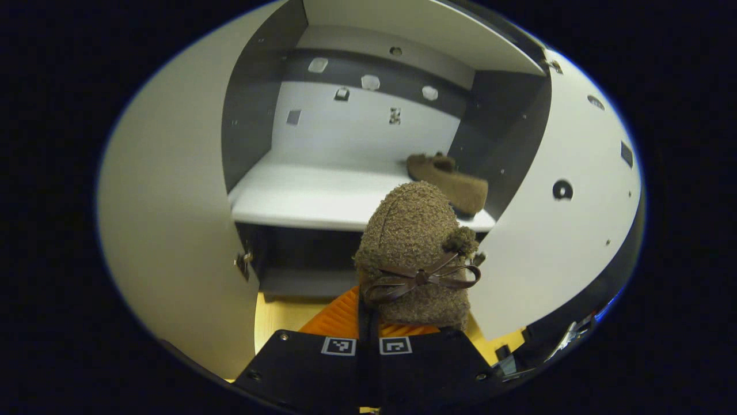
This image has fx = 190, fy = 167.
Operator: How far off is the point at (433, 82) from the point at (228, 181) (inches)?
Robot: 20.4
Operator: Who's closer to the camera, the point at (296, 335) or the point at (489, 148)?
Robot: point at (296, 335)
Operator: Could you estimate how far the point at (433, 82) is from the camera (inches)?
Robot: 13.8
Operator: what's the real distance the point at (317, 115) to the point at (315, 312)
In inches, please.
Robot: 19.6
